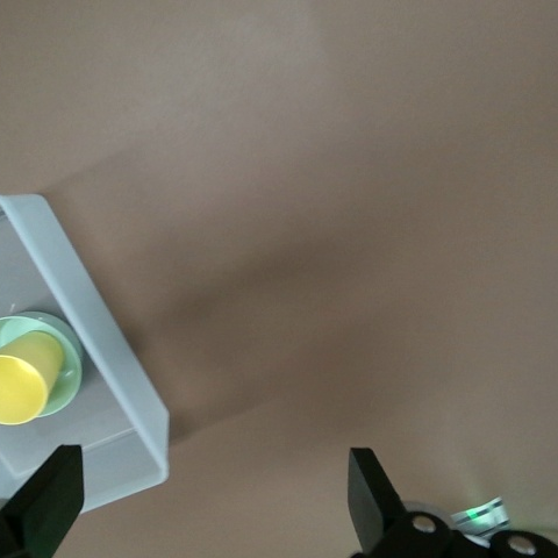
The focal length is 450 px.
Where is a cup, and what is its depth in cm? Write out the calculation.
Position in the image: (14, 379)
Opposite edges: (0, 348), (39, 414)
Size in the image = √((39 − 0)² + (414 − 348)²) = 77 px
Real size ≈ 7.8 cm
Distance = focal length × real size / size in the image = 450 × 7.8 / 77 = 45.6 cm
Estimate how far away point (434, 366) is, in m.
0.56
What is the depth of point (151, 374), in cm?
54.3
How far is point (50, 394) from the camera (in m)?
0.49
